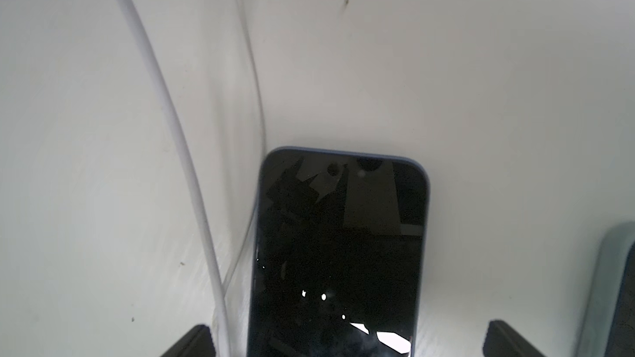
**How far must I push the gripper forward so the fingertips line up with the phone near (335, 279)?**
3 cm.

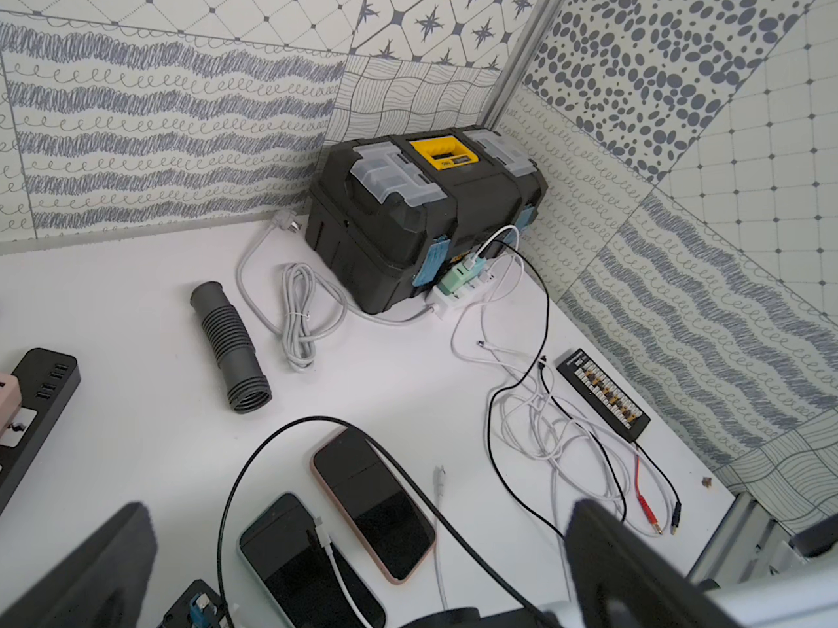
**How far must I push the gripper forward so the fingertips line up with the blue-edged phone near (286, 566)?**
19 cm.

